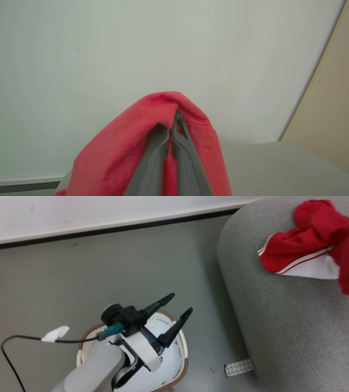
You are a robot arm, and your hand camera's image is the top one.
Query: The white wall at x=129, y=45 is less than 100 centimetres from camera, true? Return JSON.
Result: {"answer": true}
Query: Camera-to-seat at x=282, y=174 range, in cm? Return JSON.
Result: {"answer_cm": 43.3}
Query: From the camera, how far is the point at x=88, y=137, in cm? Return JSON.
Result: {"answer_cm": 56.8}
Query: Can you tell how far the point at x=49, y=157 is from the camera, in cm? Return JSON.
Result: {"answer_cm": 53.6}
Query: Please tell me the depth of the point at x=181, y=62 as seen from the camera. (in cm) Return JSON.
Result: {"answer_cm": 60.5}
